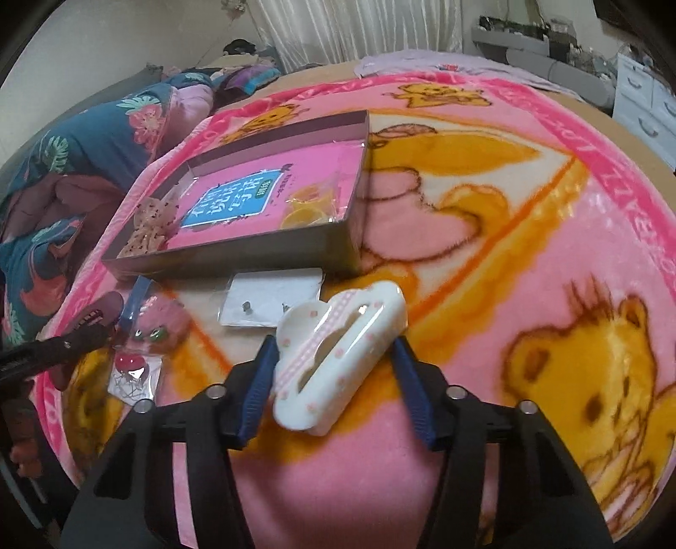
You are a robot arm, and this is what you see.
measured depth of the red bead packet near (x=131, y=368): 126 mm
range to the bagged earring card near (x=271, y=302): 148 mm
distance from camera to pixel (x=361, y=340): 102 mm
depth reading for pixel (x=527, y=347): 101 mm
the red bead packet near (x=131, y=368) → the bagged earring card near (x=271, y=302) length: 111 mm
